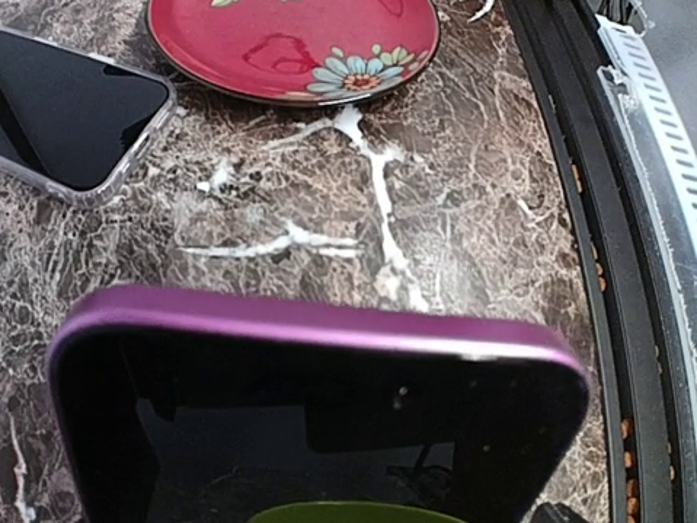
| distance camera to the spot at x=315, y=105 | 213 millimetres |
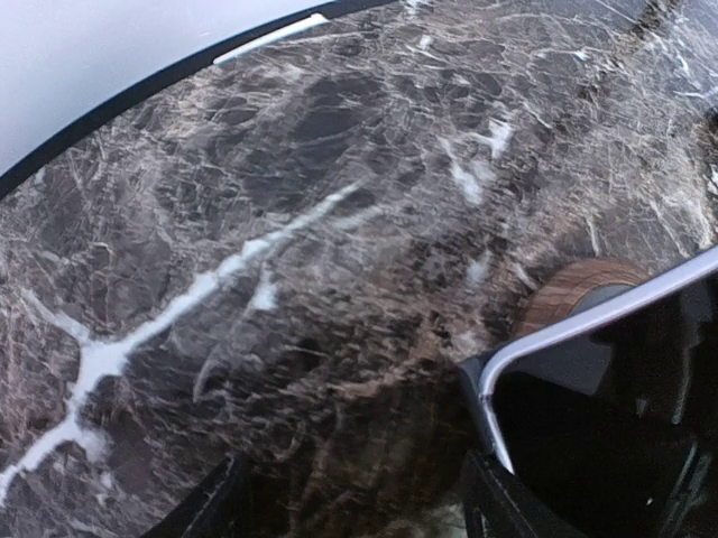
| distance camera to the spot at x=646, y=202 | 136 millimetres |
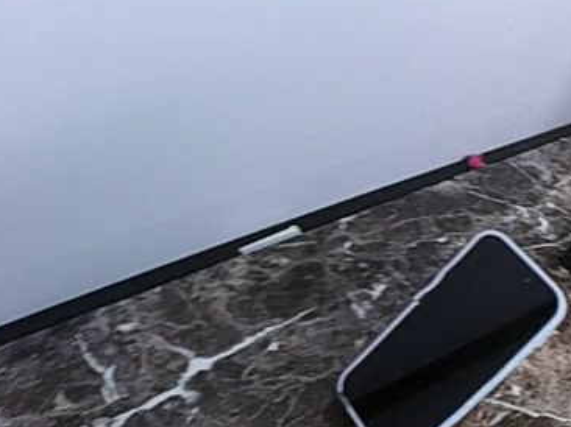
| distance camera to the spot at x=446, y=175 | 598 millimetres |
